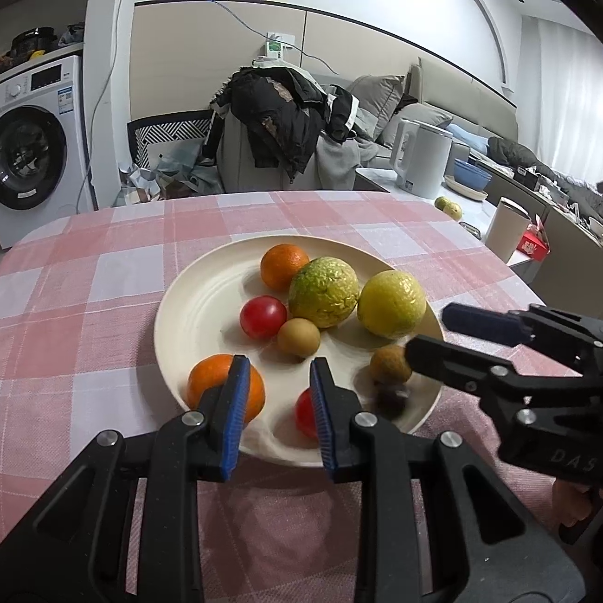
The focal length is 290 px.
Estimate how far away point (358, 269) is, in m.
0.30
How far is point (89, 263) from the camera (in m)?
0.29
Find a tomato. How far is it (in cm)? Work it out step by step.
Pixel: (263, 317)
Endpoints: (248, 335), (276, 298)
Apparent size = √((276 − 248)² + (335 − 298)²) = 46 px
Real size ≈ 3.6 cm
Depth = focal length × real size ÷ apparent size = 290 × 3.6 ÷ 46 = 22.7 cm
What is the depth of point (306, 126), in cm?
110.4
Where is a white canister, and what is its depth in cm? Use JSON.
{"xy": [510, 221], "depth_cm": 53.2}
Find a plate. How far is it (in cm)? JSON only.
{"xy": [195, 325], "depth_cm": 23.1}
